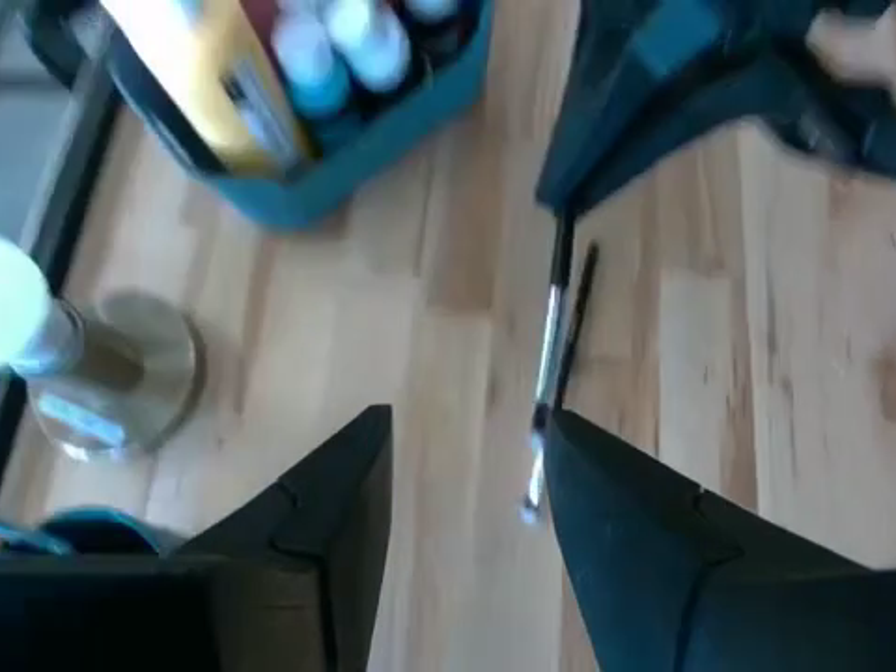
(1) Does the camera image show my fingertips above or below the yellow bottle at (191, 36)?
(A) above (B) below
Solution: (B) below
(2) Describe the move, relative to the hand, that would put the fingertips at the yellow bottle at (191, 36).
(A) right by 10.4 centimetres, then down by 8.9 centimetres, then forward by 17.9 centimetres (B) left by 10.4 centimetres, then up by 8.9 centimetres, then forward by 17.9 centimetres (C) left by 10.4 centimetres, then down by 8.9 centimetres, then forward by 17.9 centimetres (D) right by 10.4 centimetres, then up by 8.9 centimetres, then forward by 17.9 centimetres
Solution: (B) left by 10.4 centimetres, then up by 8.9 centimetres, then forward by 17.9 centimetres
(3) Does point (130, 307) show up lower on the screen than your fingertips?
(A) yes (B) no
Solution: (B) no
